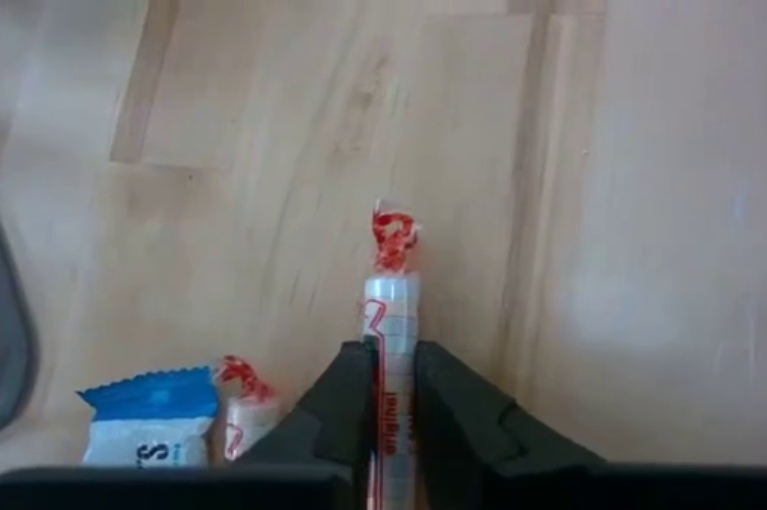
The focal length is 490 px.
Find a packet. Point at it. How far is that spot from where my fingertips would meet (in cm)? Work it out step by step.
Where the fingertips would meet: pixel (390, 363), depth ~ 11.0 cm
Packet: pixel (155, 409), depth ~ 11.4 cm
Ahead = object depth - fingertip depth = 11.4 - 11.0 = 0.4 cm
Right of the fingertips ~ -5.4 cm
Down from the fingertips ~ 1.1 cm
Distance = sqrt(ahead**2 + right**2 + down**2) = sqrt(0.4**2 + (-5.4)**2 + 1.1**2) = 5.5 cm
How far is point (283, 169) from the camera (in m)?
0.12
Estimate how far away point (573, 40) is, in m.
0.11
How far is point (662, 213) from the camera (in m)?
0.10
